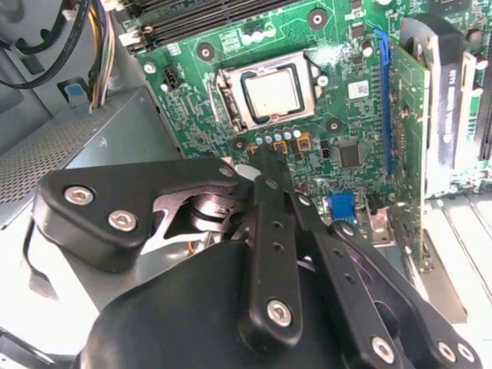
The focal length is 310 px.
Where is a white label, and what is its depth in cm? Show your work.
Position in the image: (357, 88)
Endpoints: (348, 91), (368, 88)
Size in pixels = sqrt((368 - 348)^2 + (91 - 88)^2) = 20 px
Physical size: about 1.4 cm
Depth = focal length * physical size / size in pixels = 310 * 1.4 / 20 = 21.7 cm
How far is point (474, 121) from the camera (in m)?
0.213
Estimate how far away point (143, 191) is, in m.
0.086
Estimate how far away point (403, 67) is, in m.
0.158
